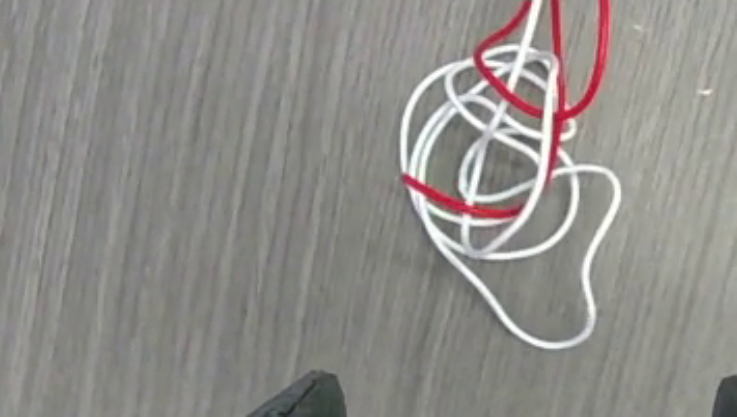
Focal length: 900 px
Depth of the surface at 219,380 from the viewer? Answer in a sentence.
It's about 24.4 centimeters away.
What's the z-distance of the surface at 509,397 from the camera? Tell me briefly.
Around 23.0 centimeters.
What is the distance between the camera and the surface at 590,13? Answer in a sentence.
I'd estimate 22.4 centimeters.
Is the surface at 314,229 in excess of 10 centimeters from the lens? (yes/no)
Yes
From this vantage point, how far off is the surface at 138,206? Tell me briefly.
Roughly 24.7 centimeters from the viewpoint.
